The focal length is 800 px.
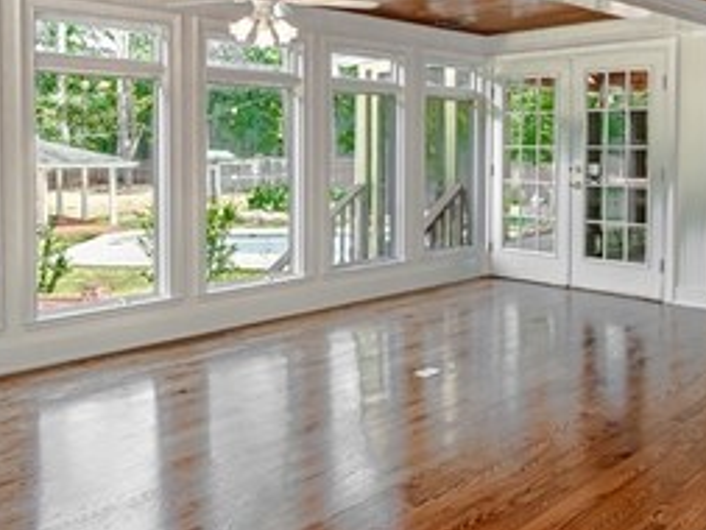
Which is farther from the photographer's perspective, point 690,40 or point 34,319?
point 690,40

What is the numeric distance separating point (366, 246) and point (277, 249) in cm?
108

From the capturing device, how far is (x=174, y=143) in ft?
18.7

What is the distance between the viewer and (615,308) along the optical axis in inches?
274

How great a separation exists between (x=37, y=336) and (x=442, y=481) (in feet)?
9.50

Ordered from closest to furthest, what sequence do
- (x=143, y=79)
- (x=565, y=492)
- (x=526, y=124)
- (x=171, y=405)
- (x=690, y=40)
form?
1. (x=565, y=492)
2. (x=171, y=405)
3. (x=143, y=79)
4. (x=690, y=40)
5. (x=526, y=124)

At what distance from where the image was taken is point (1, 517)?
3093 mm

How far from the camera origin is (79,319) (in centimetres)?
529

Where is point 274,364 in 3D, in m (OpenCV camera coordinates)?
(-0.51, 0.61, 5.21)

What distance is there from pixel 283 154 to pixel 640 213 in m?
3.29

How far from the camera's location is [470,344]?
5732 mm

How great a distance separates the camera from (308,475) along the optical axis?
3507 millimetres

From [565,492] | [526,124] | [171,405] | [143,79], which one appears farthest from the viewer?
[526,124]

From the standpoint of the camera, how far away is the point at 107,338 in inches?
214

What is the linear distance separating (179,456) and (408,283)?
13.9ft

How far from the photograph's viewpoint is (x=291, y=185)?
667 cm

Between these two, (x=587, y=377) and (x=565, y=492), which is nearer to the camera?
(x=565, y=492)

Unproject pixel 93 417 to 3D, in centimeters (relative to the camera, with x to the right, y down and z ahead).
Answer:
(-134, 76, 419)

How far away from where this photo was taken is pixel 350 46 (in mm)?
6854

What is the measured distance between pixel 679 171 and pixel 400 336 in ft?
9.79

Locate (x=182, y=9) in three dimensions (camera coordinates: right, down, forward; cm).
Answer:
(-123, -184, 554)

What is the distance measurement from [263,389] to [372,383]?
0.64 metres

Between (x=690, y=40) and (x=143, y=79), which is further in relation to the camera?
(x=690, y=40)
